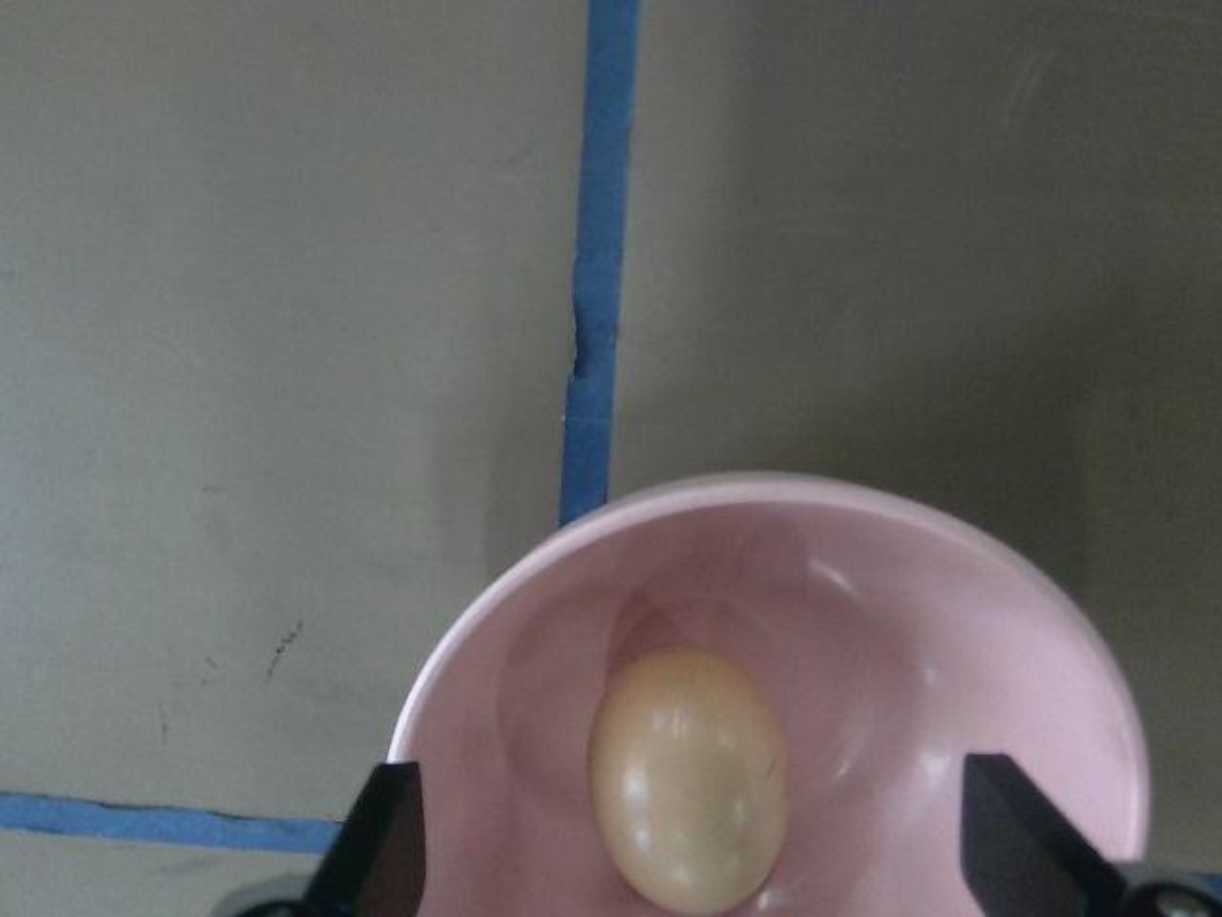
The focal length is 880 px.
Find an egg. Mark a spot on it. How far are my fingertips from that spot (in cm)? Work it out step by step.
Where the fingertips would meet: pixel (684, 779), depth ≈ 16.0 cm
Egg: pixel (690, 768), depth ≈ 18.1 cm
Ahead = object depth - fingertip depth = 18.1 - 16.0 = 2.1 cm
Right of the fingertips ≈ 0.3 cm
Down from the fingertips ≈ 0.6 cm
Straight-line distance = √(ahead² + right² + down²) = √(2.1² + 0.3² + 0.6²) = 2.2 cm
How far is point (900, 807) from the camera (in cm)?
20.0
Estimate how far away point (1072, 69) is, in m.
0.174
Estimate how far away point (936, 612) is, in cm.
17.4
